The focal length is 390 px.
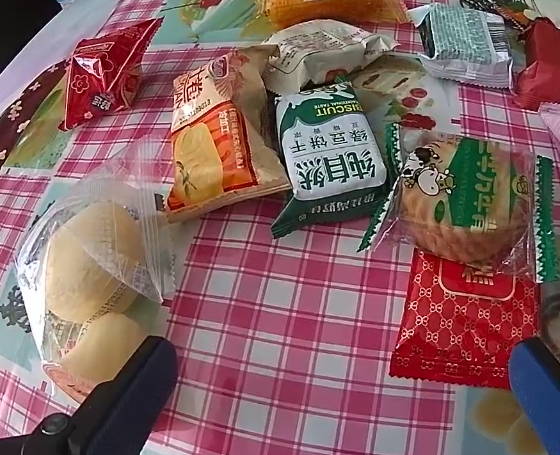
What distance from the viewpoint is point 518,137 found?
184 mm

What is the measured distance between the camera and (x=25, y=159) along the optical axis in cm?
25.2

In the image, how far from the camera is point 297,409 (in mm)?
137

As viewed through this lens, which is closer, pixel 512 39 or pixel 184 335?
pixel 184 335

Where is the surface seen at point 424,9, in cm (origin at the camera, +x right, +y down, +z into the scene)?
(9.2, -14.8, 22.3)

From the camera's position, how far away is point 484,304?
133 mm

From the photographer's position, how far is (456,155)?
14.6 centimetres

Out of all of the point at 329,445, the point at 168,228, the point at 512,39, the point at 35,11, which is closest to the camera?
the point at 329,445

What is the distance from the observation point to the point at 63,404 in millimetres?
155

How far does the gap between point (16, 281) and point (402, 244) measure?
0.22 meters

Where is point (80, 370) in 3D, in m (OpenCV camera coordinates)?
(-0.078, 0.053, 0.129)

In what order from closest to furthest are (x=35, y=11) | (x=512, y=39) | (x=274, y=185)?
(x=274, y=185), (x=512, y=39), (x=35, y=11)

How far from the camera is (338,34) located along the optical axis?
218mm

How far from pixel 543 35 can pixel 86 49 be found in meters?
0.30

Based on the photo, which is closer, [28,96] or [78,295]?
[78,295]

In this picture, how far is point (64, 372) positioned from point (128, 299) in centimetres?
4.5

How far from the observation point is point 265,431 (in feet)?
0.44

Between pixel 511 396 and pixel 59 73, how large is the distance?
0.40 m

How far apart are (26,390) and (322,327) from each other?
0.16m

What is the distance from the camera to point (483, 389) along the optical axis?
4.94 inches

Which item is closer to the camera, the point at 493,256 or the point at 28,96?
the point at 493,256

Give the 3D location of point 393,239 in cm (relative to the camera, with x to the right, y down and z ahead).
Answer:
(4.9, 0.5, 16.6)

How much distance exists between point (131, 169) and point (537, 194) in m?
0.21
